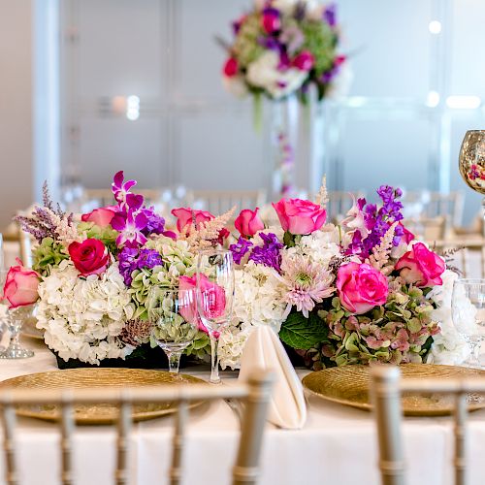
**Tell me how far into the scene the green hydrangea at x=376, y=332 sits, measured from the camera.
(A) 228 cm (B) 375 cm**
(A)

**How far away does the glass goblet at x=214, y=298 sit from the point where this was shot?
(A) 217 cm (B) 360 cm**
(A)

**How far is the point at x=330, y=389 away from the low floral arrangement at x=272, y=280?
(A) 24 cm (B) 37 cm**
(A)

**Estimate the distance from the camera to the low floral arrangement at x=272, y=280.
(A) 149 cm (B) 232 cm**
(B)

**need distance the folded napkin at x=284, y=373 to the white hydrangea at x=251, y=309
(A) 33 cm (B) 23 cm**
(B)

